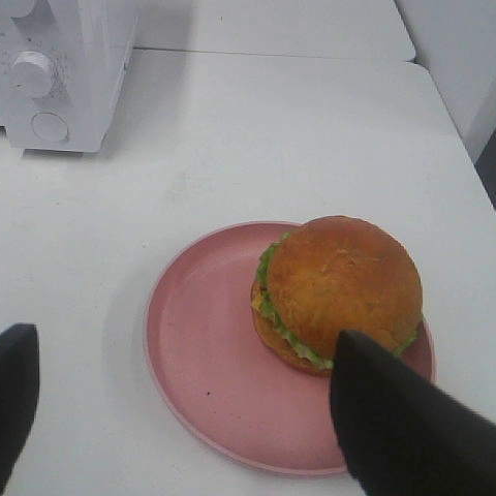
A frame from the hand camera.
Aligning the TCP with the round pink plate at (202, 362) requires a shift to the right.
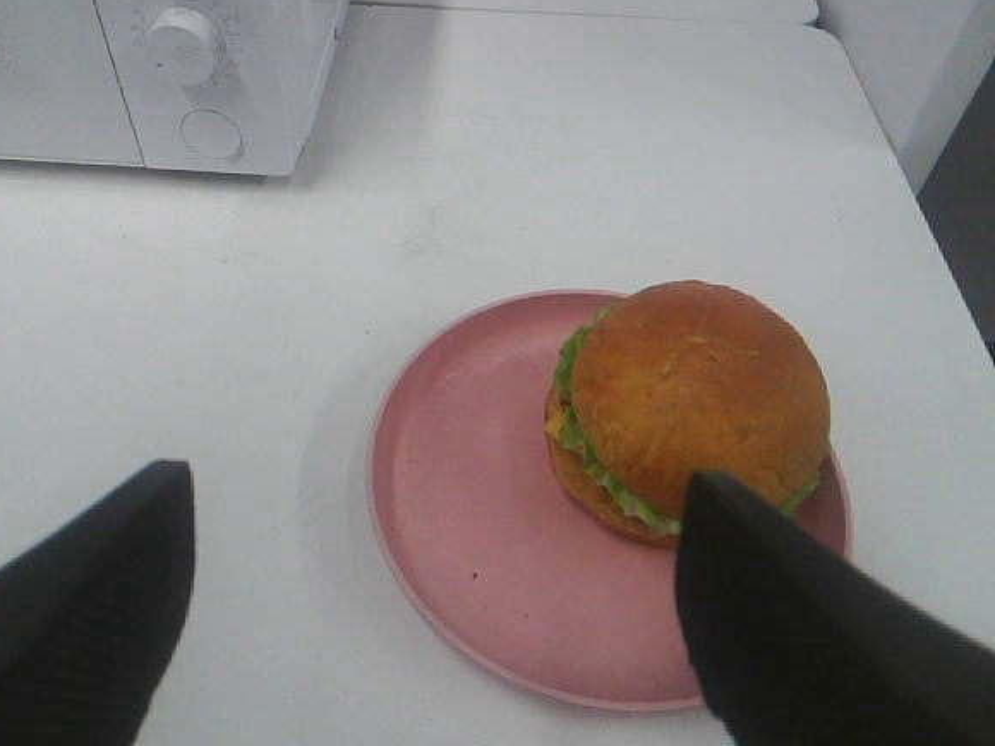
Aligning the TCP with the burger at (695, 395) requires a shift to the right.
